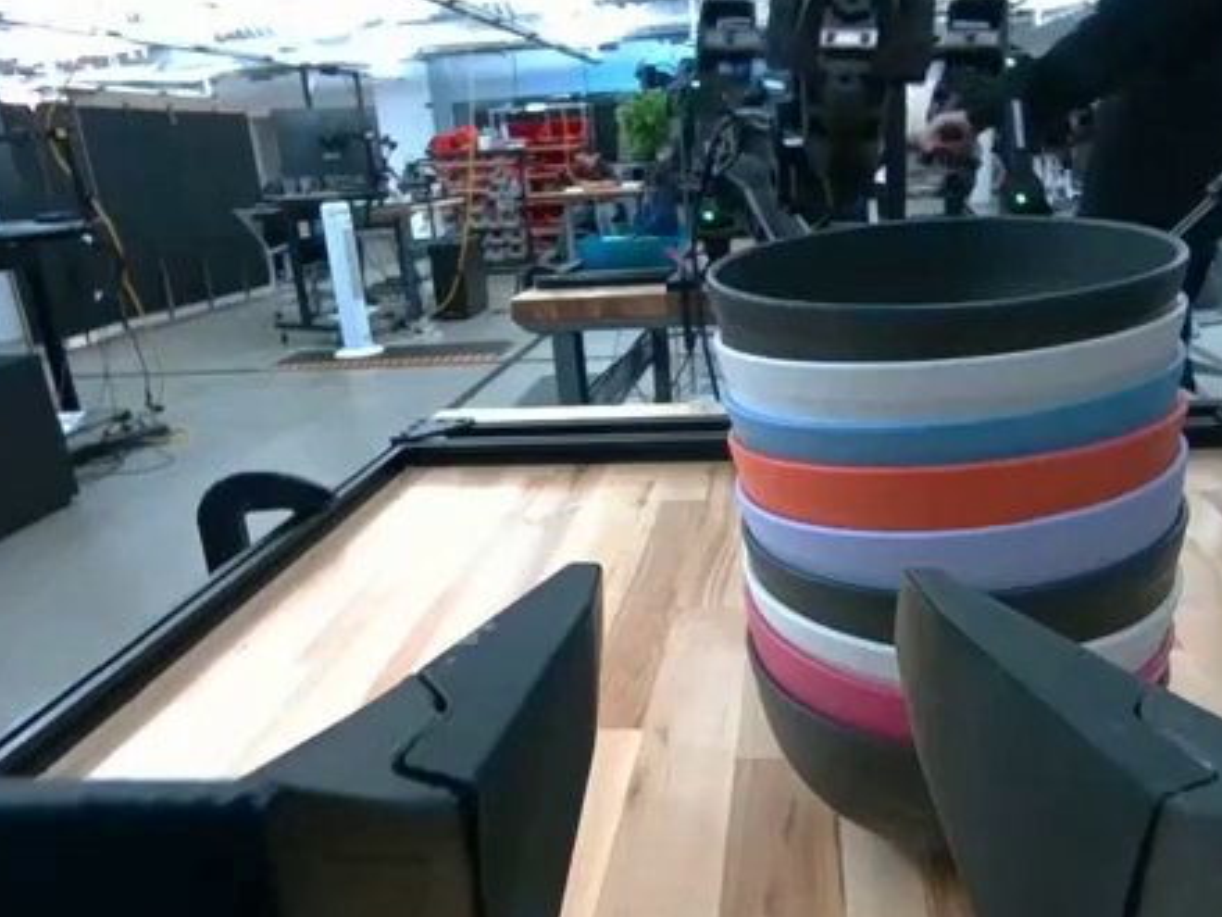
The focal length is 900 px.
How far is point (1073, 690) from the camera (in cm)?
7.2
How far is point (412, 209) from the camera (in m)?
5.045
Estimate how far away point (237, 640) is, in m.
0.519
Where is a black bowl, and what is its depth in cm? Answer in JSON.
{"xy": [928, 282], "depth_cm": 34.4}
